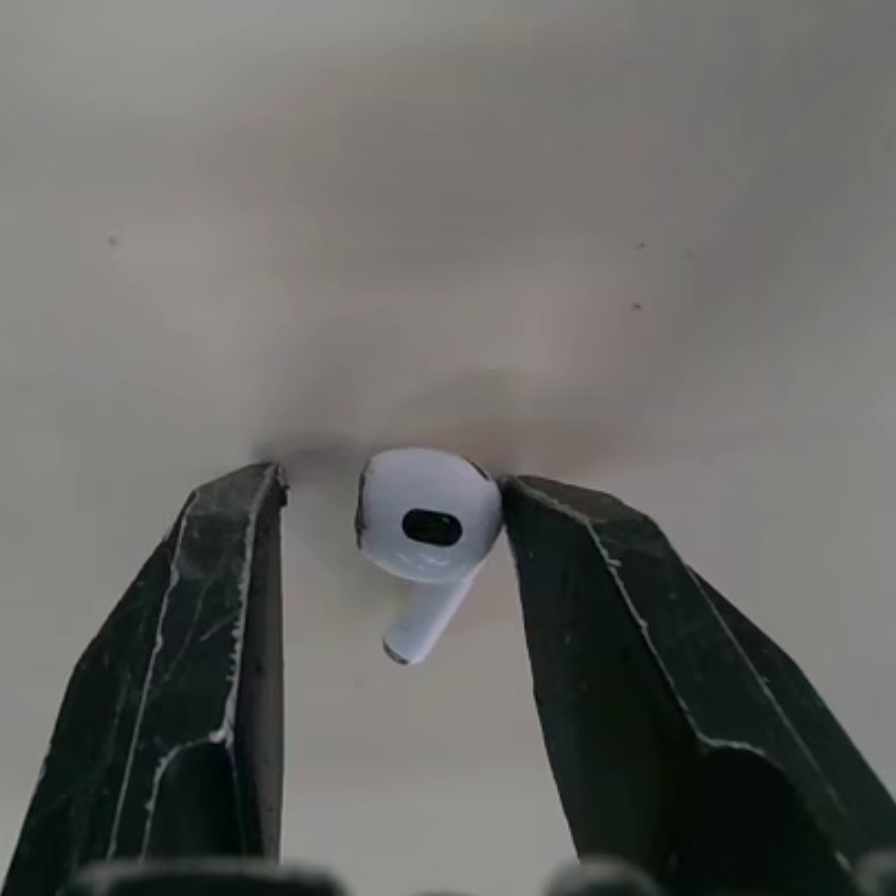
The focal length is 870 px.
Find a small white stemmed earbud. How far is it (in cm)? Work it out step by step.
Location: (430, 505)
Opposite edges: (368, 556), (485, 556)
Apparent size = 485 − 368 = 117 px
Actual size ≈ 1.3 cm
Depth = focal length × actual size / apparent size = 870 × 1.3 / 117 = 9.7 cm
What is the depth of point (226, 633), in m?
0.067
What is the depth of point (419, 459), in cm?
10.1
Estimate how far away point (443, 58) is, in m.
0.080
